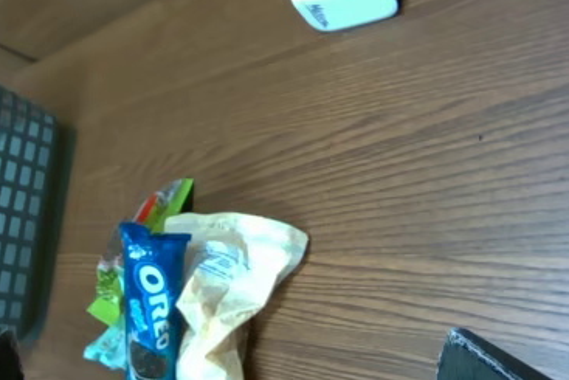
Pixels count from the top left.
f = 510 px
With respect to the gripper tips, the lateral displacement of the blue packet at (154, 250) is 6.2 cm left.
Along the tool axis, the blue packet at (154, 250) sits beyond the tool tip by 28.0 cm.
